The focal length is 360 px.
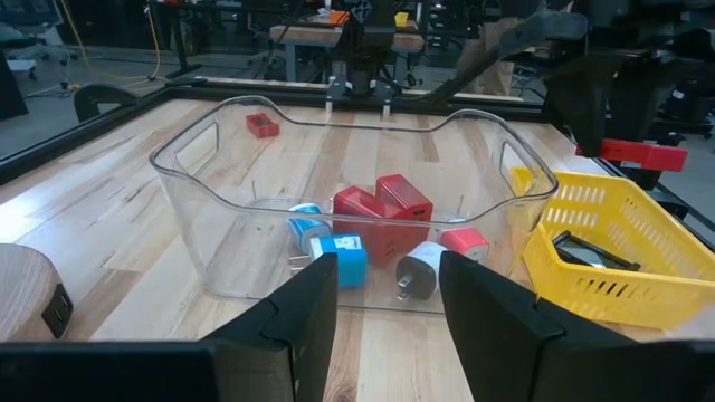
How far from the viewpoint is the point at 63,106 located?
10.633 ft

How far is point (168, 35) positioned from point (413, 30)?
3750 millimetres

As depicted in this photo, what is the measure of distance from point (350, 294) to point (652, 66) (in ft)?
0.958

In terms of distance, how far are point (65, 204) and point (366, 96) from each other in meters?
0.499

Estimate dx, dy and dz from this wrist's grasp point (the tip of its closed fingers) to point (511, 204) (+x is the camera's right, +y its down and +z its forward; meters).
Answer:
(0.077, -0.019, 0.097)

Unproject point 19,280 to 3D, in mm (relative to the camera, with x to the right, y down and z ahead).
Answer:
(-224, 50, 236)

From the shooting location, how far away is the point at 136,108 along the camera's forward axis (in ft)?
2.023

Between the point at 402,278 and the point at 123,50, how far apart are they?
217.84 inches

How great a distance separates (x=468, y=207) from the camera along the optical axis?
408mm

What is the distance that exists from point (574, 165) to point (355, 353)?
1.500ft

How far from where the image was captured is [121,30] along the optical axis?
14.356ft

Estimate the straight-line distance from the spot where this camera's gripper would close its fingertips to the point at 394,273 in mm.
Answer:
140

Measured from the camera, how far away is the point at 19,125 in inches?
110.65

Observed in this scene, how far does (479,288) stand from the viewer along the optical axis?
79 millimetres

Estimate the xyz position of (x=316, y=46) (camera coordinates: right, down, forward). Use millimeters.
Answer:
(-248, -915, 2077)

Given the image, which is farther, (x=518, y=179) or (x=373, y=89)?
(x=373, y=89)

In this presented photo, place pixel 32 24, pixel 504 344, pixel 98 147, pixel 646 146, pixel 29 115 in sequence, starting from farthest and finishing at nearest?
pixel 32 24
pixel 29 115
pixel 98 147
pixel 646 146
pixel 504 344

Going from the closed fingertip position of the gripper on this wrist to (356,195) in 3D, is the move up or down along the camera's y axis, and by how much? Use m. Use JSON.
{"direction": "up", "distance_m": 0.027}

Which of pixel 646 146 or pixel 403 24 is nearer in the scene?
pixel 646 146

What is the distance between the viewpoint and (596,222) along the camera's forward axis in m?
0.361

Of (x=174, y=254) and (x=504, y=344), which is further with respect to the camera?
(x=174, y=254)

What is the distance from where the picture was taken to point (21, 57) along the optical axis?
3795mm

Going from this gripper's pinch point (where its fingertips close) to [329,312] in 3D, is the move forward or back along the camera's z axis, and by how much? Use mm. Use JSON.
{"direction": "back", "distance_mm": 23}

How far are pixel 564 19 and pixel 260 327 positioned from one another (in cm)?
29.1

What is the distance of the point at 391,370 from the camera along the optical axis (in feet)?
0.758

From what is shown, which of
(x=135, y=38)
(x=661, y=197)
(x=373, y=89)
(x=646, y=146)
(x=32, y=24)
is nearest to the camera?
(x=646, y=146)

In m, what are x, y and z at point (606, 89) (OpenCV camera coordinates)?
(0.187, -0.088, 0.273)
